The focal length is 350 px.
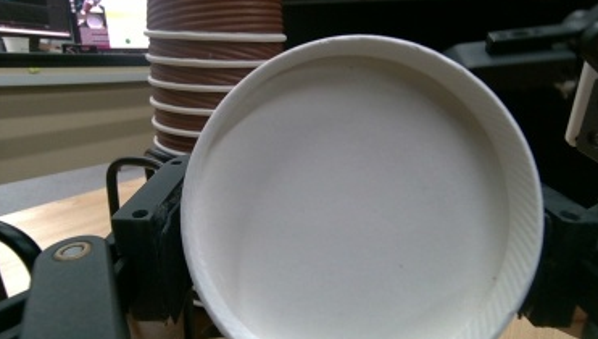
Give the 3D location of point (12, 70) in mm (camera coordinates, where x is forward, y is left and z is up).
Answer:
(1191, 985, 341)

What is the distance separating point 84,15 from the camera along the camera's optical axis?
1.672 meters

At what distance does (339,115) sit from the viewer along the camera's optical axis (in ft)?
0.283

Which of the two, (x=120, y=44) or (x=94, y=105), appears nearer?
(x=94, y=105)

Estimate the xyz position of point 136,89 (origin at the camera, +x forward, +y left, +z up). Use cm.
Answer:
(156.8, 73.2, 35.9)

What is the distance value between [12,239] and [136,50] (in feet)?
6.707

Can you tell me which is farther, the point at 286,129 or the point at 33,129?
the point at 33,129

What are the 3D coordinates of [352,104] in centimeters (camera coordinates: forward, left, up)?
(8.6, -1.3, 1.6)

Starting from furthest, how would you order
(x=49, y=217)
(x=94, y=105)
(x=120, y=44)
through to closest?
(x=120, y=44)
(x=94, y=105)
(x=49, y=217)

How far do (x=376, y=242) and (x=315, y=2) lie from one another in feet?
4.238

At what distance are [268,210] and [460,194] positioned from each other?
46 mm

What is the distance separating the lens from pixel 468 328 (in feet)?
0.249

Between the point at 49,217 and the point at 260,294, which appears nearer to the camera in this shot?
the point at 260,294

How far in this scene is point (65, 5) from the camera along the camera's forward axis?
1600 millimetres

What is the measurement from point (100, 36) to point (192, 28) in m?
1.916

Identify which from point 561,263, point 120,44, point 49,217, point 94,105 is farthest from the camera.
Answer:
point 120,44

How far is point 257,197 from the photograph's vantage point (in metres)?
0.085

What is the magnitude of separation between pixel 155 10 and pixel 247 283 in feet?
0.580

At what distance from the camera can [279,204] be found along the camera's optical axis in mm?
86

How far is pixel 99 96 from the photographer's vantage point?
1447 mm

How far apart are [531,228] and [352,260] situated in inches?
1.53

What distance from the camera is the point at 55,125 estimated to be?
134.6 centimetres

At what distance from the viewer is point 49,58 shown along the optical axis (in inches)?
42.23
